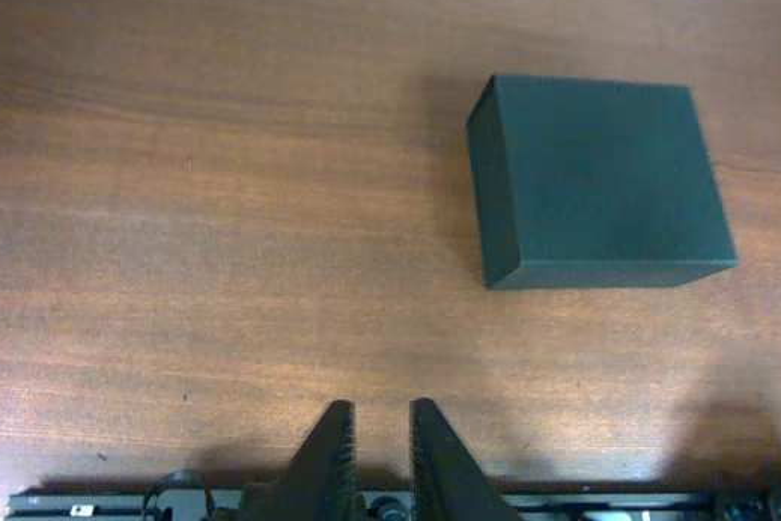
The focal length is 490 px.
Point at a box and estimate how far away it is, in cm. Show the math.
Pixel: (601, 207)
Edge pixels: (475, 181), (714, 179)
Size in the image = √((714 - 475)² + (181 - 179)²) = 239 px
True size ≈ 21.6 cm
Distance = focal length · true size / size in the image = 490 · 21.6 / 239 = 44.3 cm
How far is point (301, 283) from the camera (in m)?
0.439
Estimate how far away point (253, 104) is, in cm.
48.6
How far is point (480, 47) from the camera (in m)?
0.556
